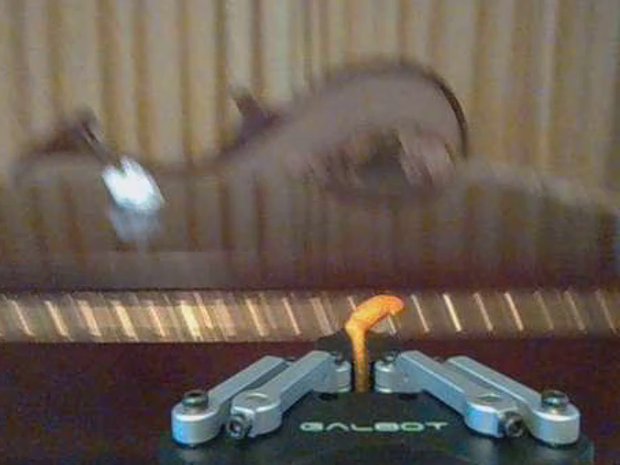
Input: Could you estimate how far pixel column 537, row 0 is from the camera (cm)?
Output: 230 centimetres.
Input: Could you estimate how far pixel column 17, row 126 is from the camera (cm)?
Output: 249 centimetres.
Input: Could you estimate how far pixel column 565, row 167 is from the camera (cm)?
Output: 245 centimetres.
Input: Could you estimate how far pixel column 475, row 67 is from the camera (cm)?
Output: 238 centimetres.
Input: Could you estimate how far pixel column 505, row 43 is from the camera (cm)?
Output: 235 centimetres.
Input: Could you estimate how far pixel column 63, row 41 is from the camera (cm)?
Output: 239 centimetres.
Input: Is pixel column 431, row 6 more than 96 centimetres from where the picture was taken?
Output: Yes.
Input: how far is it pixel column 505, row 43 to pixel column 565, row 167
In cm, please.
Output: 64 centimetres.
